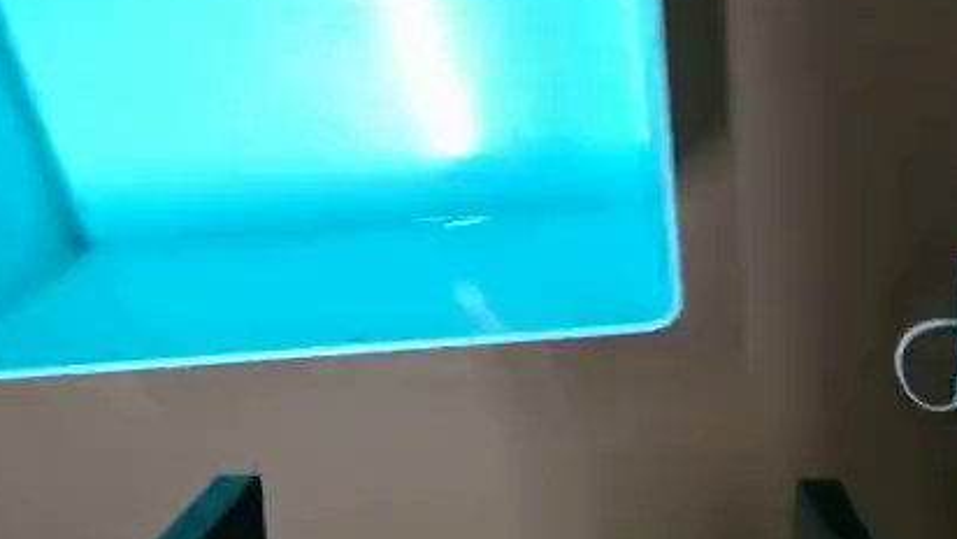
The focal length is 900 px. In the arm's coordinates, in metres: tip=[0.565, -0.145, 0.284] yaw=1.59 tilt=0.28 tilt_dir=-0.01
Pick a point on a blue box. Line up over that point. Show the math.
Blue box: pixel (249, 47)
Spot straight below the gripper: (578, 65)
Error right in the picture ≈ -0.153 m
Error up in the picture ≈ 0.010 m
Picture right, in the arm's axes = (cos(yaw), sin(yaw)) = (cos(1.59), sin(1.59)) = (-0.019, 1.000)
Picture up, in the arm's axes = (-sin(yaw), cos(yaw)) = (-1.000, -0.019)
Move = error right * picture right + error up * picture up = -0.153 * (-0.019, 1.000) + 0.010 * (-1.000, -0.019) = (-0.007, -0.153) m
Target = tip + move = (0.565, -0.145) + (-0.007, -0.153) = (0.558, -0.298) m
Length of the move = sqrt((-0.007)^2 + (-0.153)^2) = 0.153 m
Lined up to begin with (within 0.02 m)? 0.153 >= 0.02, so no
